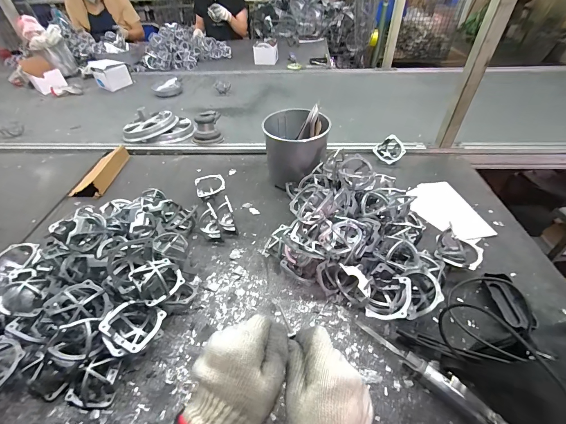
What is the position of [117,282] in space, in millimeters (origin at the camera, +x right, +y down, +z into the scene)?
(-306, 129, 508)

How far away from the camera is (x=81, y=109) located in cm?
125.7

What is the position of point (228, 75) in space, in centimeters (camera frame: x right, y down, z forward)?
(-30.3, -76.5, 154.0)

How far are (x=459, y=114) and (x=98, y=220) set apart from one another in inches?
40.03

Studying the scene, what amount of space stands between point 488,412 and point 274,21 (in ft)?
8.959

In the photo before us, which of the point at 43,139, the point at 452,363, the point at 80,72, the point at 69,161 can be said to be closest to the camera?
the point at 452,363

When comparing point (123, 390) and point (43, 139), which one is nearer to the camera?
point (123, 390)

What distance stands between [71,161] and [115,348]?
78.1 cm

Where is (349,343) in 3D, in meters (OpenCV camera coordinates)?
(0.117, 0.235, 0.489)

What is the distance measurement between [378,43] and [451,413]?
2353 millimetres

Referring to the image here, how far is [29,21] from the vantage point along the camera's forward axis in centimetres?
141.2

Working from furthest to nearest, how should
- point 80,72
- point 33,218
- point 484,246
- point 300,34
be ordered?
point 300,34 → point 80,72 → point 33,218 → point 484,246

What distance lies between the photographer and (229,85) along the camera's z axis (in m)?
1.414

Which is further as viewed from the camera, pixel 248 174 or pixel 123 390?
pixel 248 174

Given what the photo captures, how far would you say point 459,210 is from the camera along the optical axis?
0.734 meters

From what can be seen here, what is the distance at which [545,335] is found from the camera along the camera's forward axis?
17.60 inches

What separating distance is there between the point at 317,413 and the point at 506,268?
557 millimetres

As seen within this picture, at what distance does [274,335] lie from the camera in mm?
310

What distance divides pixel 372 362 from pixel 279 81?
54.48 inches

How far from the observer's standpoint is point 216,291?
0.574 meters

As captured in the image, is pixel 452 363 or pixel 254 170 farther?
pixel 254 170

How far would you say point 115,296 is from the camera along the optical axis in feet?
1.675

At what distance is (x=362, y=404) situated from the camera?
0.924 feet
